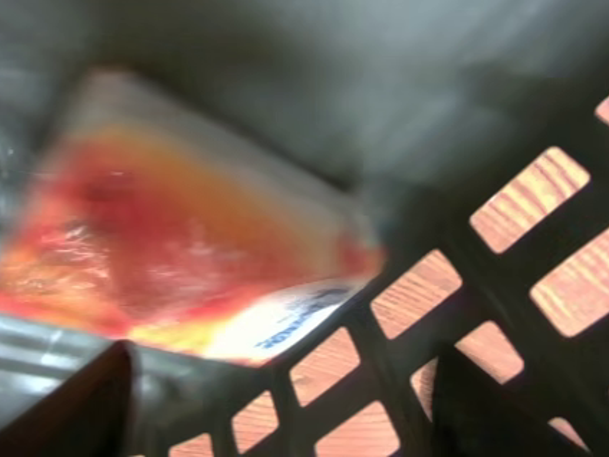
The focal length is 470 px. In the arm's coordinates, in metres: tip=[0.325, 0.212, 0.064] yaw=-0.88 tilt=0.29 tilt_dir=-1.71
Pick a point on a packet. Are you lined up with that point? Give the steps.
Packet: pixel (187, 249)
Spot straight below the gripper: (253, 286)
Offset right in the image: about -0.015 m
Offset up in the image: about 0.012 m
Image right, in the arm's axes = (cos(yaw), sin(yaw)) = (cos(-0.88), sin(-0.88)) = (0.637, -0.771)
Image up, in the arm's axes = (-sin(yaw), cos(yaw)) = (0.771, 0.637)
Move = offset right * image right + offset up * image up = -0.015 * (0.637, -0.771) + 0.012 * (0.771, 0.637) = (0.000, 0.019) m
New position = tip + move = (0.325, 0.212) + (0.000, 0.019) = (0.325, 0.231) m
Distance to move = sqrt(0.000^2 + 0.019^2) = 0.019 m
Lined up (within 0.02 m)? 0.019 < 0.02, so yes
